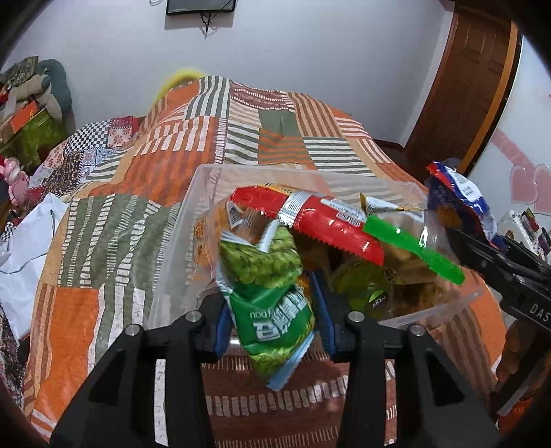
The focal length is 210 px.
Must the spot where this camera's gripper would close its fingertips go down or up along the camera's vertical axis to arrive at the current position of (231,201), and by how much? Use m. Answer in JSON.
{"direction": "up", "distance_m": 0.048}

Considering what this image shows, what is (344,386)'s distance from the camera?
125 mm

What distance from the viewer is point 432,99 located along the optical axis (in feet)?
4.475

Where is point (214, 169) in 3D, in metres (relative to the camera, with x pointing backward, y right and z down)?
(-0.190, -0.058, -0.050)

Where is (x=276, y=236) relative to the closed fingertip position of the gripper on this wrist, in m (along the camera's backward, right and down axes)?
(0.023, 0.000, -0.028)

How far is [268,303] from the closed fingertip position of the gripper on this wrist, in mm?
47

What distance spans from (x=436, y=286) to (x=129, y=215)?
320mm

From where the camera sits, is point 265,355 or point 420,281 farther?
point 420,281

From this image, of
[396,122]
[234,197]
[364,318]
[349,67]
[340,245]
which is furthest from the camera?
[396,122]

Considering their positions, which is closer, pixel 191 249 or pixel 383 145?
pixel 191 249

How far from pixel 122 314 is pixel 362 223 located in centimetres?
20.3

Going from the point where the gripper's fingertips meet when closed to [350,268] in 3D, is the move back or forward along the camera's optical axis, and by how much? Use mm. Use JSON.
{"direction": "forward", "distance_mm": 27}

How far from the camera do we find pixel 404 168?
173.4 centimetres

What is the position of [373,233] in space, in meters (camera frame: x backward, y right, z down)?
(-0.104, 0.052, 0.005)

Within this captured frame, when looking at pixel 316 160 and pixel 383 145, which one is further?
pixel 383 145

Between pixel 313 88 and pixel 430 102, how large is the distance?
1.239 metres

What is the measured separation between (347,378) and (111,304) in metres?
0.215

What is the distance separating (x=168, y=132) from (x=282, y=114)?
11.83 inches

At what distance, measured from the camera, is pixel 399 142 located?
6.333ft

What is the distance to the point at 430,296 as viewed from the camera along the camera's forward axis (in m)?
0.143

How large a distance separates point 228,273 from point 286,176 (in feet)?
0.438

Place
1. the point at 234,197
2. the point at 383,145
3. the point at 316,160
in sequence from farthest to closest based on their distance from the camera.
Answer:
the point at 383,145, the point at 316,160, the point at 234,197

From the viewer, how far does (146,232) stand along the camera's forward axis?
0.618 ft

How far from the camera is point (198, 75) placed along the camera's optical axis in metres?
1.027

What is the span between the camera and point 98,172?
1.005 ft

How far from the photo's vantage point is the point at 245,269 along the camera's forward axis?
0.294 feet

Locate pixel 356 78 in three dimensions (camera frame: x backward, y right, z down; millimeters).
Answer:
(-1295, 635, -1136)
